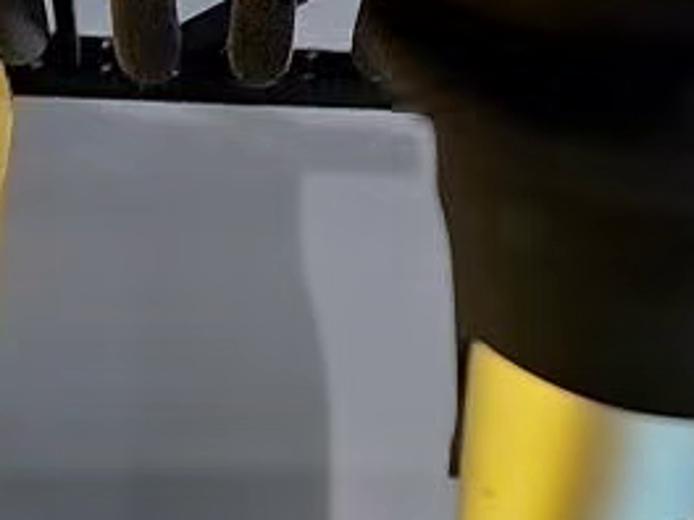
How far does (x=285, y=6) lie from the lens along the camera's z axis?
156 mm

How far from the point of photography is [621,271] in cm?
5.8

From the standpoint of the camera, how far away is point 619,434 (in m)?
0.065

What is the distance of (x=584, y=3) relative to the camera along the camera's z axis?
0.166 feet

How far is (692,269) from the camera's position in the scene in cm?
5.7

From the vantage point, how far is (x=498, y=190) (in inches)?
2.31

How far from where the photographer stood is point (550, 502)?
0.071 m

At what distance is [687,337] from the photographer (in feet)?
0.196

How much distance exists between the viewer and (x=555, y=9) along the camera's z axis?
0.052 metres
